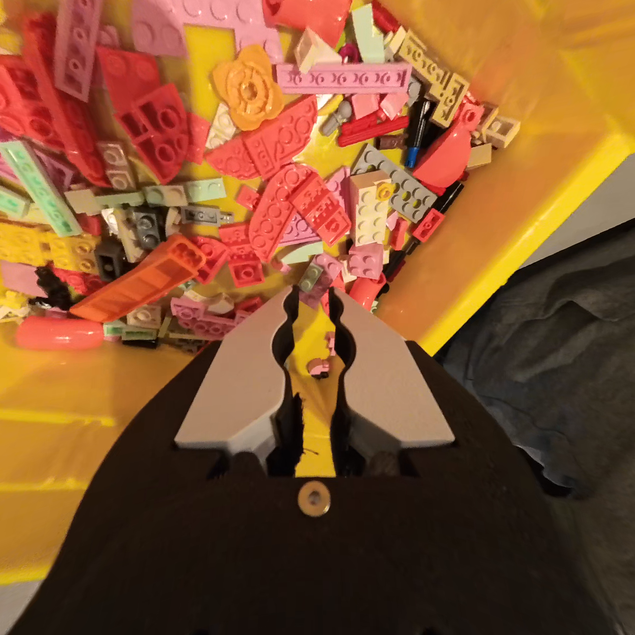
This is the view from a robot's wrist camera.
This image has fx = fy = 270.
<question>From point (357, 367), how far is point (627, 629), in inches? Just the number.</question>
<answer>9.4</answer>
<question>From point (368, 82), how far is point (508, 47), in inches? Just the number.</question>
<answer>1.7</answer>
<question>From point (310, 434), how far is point (98, 229), in inches? Just the number.</question>
<answer>6.1</answer>
<question>Next: point (310, 434) or point (98, 229), which is closer to the camera?</question>
<answer>point (98, 229)</answer>
<question>From this vantage point, how far off is point (357, 367), in inches? Just the number.</question>
<answer>3.4</answer>
<question>Is the separation between point (368, 82) and the camera under 1.6in?</question>
<answer>No</answer>
<question>Point (627, 629) or point (508, 47): which one is farther away from the camera?</question>
<answer>point (627, 629)</answer>
